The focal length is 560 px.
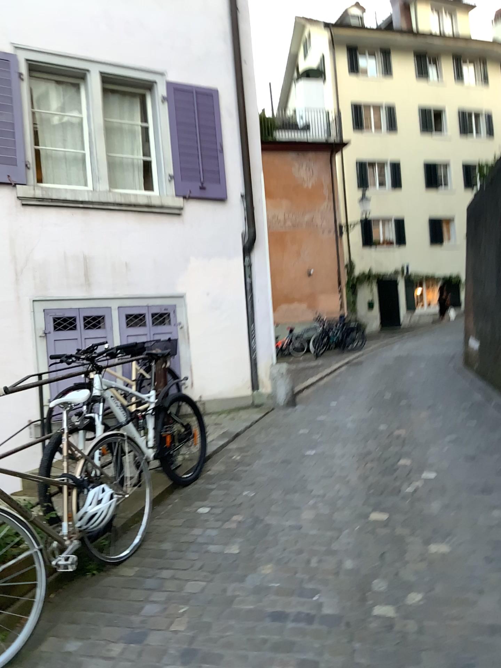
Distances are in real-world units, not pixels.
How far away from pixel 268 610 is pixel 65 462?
4.28 feet

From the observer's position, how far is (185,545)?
10.2 ft

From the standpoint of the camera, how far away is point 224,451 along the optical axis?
16.1 ft

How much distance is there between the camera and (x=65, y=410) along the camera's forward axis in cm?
294

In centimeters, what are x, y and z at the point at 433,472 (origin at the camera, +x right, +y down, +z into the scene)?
(134, 106, 405)

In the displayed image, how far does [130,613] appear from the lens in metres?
2.45

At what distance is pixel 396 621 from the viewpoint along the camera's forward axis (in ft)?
7.52

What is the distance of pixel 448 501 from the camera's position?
352 cm

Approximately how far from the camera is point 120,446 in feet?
10.5

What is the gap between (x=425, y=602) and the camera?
2.42 m

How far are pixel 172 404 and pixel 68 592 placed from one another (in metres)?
1.69

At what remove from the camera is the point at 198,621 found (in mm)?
2373

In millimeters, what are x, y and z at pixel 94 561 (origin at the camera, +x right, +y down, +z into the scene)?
(-801, 1208, 2869)

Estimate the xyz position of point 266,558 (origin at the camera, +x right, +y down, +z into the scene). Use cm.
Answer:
(9, 121, 291)
